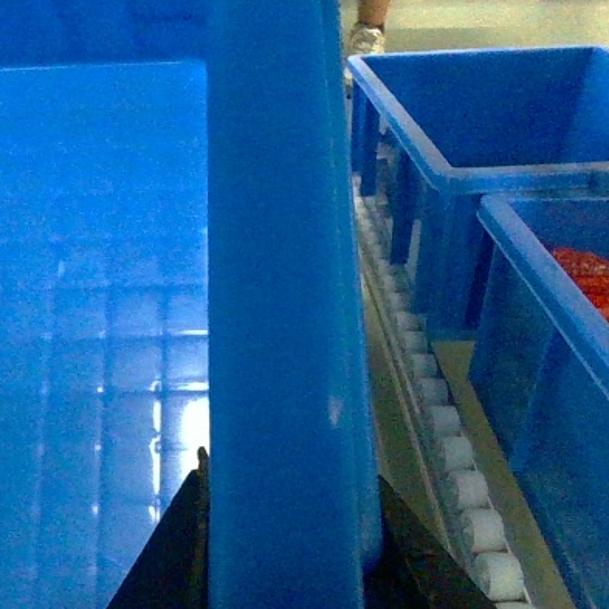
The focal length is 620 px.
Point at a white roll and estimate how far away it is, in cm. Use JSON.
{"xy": [481, 521], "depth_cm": 42.1}
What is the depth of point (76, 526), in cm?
21.3
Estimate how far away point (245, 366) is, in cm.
7.0
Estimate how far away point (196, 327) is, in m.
0.236
